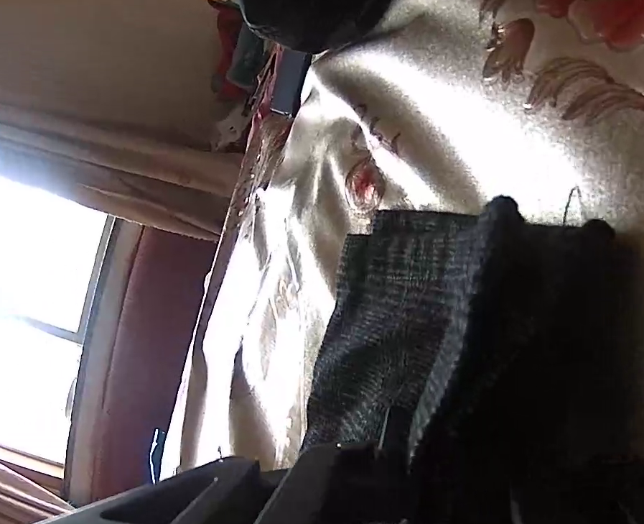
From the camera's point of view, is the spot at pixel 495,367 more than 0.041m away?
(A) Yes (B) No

A

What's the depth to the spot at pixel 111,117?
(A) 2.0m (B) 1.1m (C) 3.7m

A

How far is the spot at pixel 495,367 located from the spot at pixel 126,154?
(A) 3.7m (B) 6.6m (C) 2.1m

C

